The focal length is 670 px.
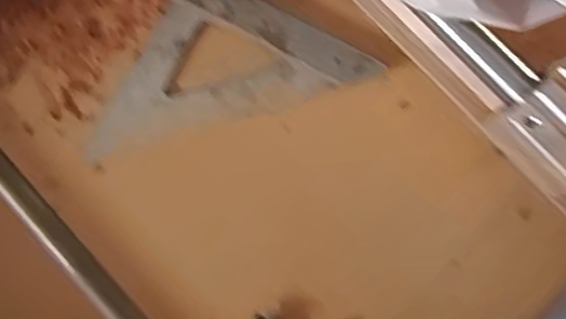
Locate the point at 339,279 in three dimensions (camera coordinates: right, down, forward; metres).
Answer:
(0.042, 0.091, 0.545)

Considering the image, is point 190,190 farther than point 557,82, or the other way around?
point 190,190

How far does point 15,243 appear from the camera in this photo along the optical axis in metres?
0.665

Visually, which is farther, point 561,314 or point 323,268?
point 323,268

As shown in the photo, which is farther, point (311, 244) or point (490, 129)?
point (311, 244)

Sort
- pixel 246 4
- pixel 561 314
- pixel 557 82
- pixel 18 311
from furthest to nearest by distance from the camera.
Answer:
pixel 18 311, pixel 246 4, pixel 557 82, pixel 561 314

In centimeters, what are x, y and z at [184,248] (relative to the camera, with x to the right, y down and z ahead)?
(-7.9, 6.9, 54.0)

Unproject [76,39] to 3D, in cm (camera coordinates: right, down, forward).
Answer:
(-16.5, -9.5, 51.4)

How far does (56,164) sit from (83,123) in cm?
3.8

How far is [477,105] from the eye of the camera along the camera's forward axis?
0.503 m

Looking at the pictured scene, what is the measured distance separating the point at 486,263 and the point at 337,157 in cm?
13.6

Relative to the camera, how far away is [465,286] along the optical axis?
1.748 feet

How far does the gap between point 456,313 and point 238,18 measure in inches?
10.76

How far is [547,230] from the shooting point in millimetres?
537

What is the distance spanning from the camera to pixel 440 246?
1.784ft

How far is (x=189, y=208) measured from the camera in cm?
54.4

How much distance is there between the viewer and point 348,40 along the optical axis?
1.806 ft

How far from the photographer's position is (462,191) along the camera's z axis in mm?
549

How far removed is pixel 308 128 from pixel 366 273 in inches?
4.82

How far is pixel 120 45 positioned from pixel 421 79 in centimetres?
24.8

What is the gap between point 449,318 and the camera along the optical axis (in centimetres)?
52.5

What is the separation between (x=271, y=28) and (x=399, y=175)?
0.157 meters

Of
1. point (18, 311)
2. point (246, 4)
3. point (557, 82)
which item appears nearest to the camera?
point (557, 82)
